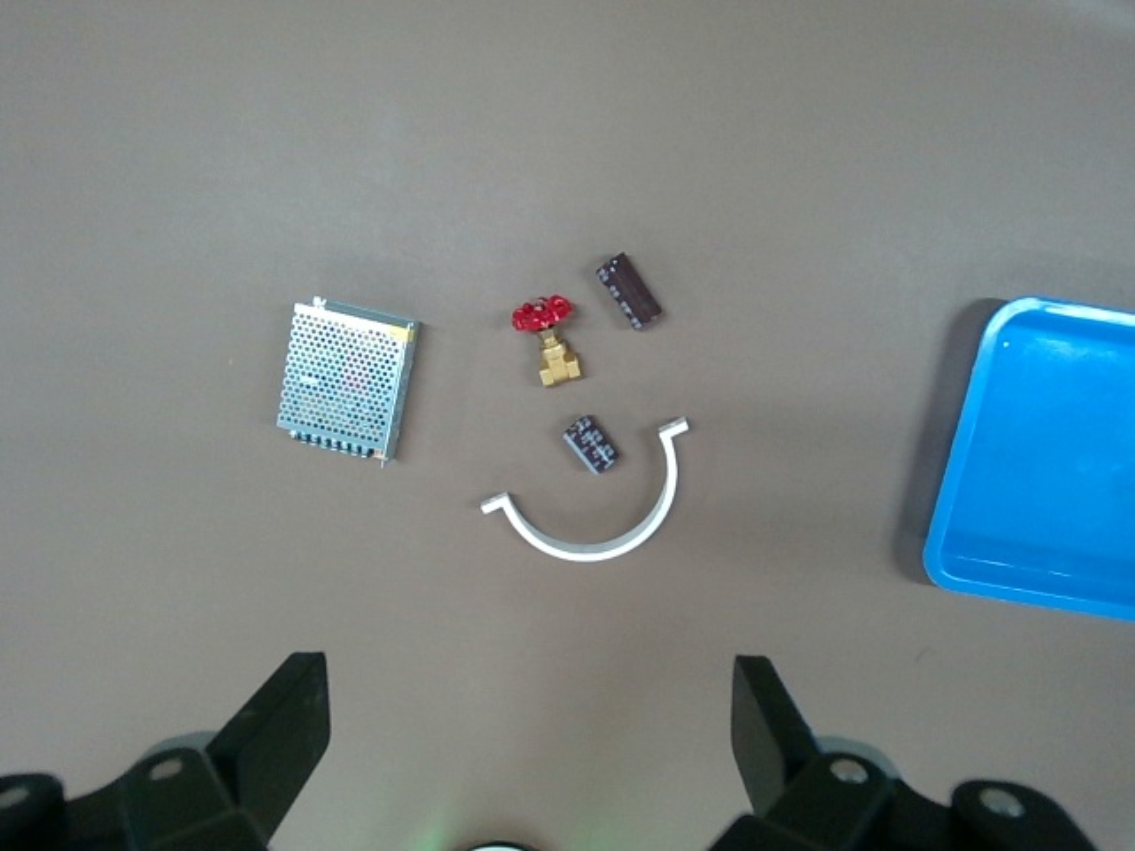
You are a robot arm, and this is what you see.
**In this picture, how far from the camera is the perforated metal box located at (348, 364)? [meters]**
0.594 meters.

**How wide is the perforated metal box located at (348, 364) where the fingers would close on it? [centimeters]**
10.6 centimeters.

